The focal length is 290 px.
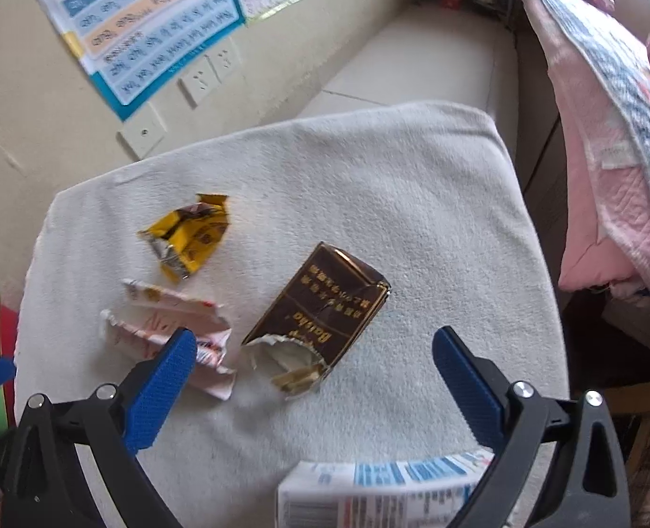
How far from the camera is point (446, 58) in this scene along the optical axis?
38.77 inches

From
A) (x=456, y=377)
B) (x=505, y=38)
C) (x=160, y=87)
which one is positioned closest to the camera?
(x=456, y=377)

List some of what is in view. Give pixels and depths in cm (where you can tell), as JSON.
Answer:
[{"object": "torn brown box", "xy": [317, 317], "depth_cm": 15.7}, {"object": "pink quilted cover", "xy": [601, 150]}]

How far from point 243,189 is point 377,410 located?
188 millimetres

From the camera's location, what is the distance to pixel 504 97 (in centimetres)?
85.3

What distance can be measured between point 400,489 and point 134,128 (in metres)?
0.646

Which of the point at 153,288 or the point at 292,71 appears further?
the point at 292,71

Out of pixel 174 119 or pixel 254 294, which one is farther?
pixel 174 119

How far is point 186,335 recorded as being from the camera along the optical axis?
0.339 feet

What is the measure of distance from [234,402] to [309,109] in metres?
0.969

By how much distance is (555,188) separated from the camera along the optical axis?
35.2 centimetres

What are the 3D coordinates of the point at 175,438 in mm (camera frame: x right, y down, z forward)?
(-101, 122, 155)

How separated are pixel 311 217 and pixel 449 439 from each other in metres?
0.176

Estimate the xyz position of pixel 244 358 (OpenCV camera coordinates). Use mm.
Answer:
(-50, 60, 174)

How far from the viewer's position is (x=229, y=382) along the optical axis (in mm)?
162

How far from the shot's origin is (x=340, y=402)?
0.515ft

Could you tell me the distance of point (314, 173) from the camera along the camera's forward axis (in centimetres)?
21.9

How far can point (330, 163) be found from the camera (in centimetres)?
22.0
